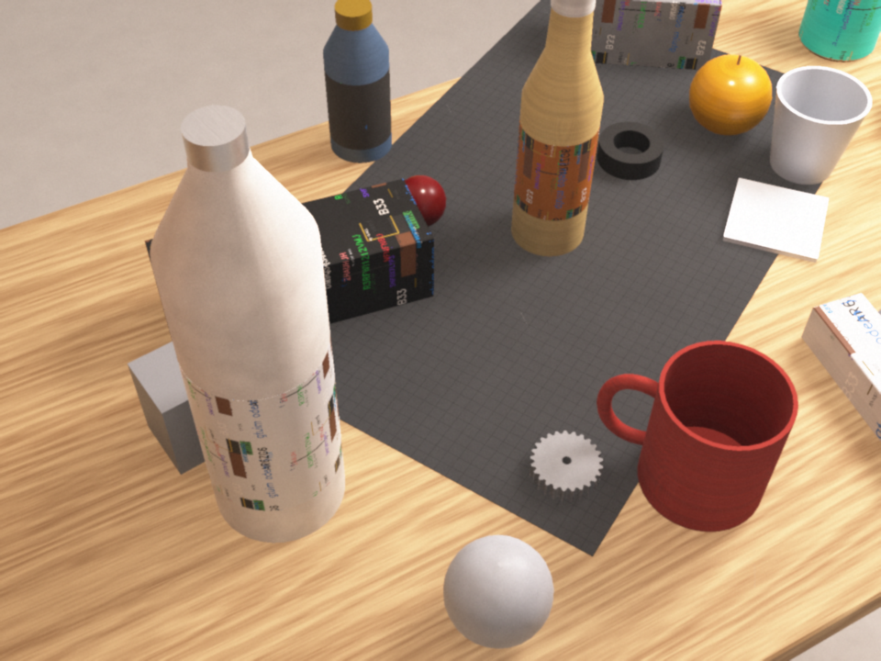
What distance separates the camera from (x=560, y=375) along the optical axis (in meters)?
0.818

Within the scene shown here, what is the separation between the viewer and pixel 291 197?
571 mm

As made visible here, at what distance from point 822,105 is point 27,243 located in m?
0.682

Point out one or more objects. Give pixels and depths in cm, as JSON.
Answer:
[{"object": "bottle", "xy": [558, 136], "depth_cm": 80.4}, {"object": "tile", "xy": [776, 219], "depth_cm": 92.0}]

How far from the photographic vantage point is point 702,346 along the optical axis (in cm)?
71.4

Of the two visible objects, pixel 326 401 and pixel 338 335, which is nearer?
pixel 326 401

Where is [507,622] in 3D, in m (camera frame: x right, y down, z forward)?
(0.038, 0.168, 0.637)

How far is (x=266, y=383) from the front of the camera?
0.600 metres

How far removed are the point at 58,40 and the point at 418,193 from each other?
6.048ft

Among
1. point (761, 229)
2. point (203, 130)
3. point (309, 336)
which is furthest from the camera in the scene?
point (761, 229)

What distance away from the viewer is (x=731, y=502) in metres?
0.707

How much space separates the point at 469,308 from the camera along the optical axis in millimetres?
861

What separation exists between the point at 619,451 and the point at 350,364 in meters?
0.207

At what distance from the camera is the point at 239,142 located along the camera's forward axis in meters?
0.517

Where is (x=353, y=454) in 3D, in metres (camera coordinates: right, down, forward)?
(-0.060, 0.087, 0.772)

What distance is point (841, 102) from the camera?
3.105 feet

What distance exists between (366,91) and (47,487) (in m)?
0.401

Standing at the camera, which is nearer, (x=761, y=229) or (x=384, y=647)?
(x=384, y=647)
